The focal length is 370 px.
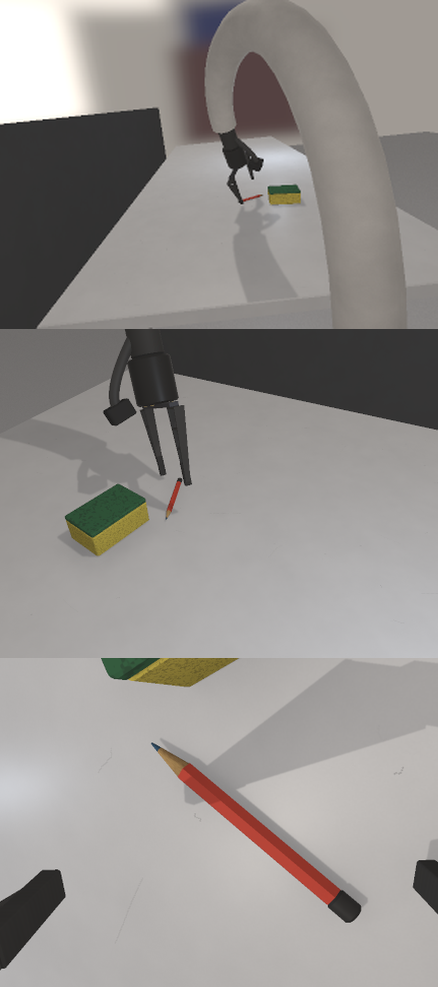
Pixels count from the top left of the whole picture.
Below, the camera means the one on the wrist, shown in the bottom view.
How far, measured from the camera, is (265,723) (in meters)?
0.125

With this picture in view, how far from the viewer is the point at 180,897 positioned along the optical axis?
6.41 inches

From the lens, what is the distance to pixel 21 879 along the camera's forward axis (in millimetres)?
211

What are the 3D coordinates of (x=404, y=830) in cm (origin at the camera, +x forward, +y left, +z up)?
(11.4, -5.9, -0.2)

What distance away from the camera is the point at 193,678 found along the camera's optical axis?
12.4 cm

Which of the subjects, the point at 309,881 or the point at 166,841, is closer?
the point at 309,881

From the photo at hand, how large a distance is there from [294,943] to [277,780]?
66 mm

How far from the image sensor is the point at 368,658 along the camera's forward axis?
0.106 meters

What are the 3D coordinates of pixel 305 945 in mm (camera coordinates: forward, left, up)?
(141, -34, -49)

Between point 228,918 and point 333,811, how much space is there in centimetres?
6.5

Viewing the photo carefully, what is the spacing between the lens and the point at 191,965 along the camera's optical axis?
171 millimetres

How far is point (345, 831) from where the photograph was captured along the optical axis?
122mm

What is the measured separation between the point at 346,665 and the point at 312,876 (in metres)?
0.068

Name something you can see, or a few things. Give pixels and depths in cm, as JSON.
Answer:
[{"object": "pencil", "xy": [264, 837], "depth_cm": 12.8}]

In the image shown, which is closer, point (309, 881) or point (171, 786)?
point (309, 881)

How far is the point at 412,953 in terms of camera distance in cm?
12.3

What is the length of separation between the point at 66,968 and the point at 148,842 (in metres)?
0.110
